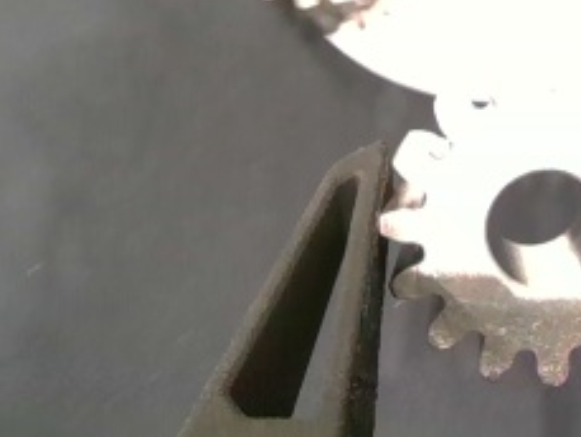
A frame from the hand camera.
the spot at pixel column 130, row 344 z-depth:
23.8 centimetres
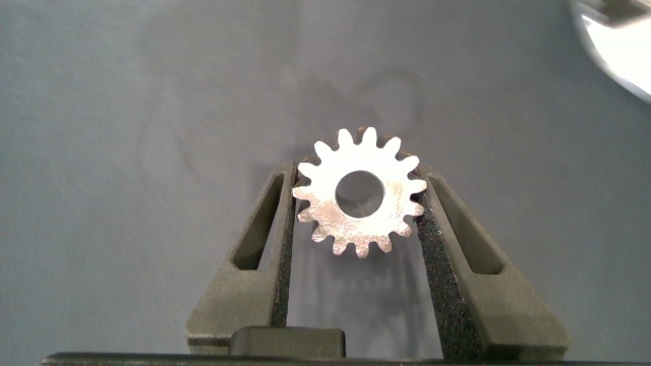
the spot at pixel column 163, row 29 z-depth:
17.9 centimetres
